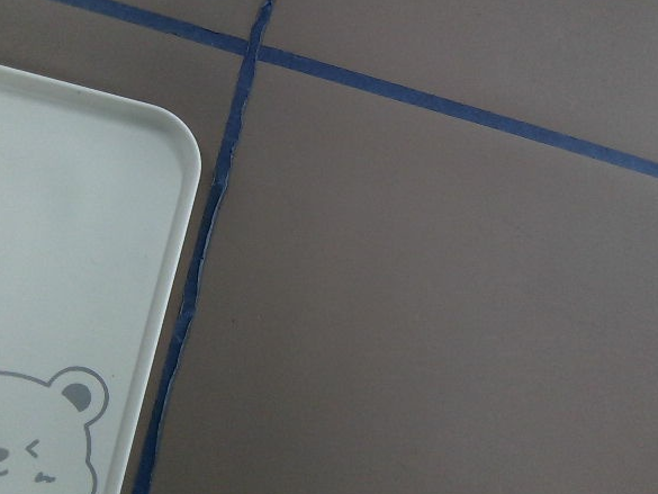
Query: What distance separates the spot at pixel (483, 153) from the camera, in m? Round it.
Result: 0.34 m
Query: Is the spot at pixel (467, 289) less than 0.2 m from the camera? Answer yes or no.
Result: no
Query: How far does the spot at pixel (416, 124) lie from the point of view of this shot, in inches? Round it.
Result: 13 in
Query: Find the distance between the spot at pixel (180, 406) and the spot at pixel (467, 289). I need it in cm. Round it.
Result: 19 cm
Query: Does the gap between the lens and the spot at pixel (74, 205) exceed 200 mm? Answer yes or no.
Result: yes
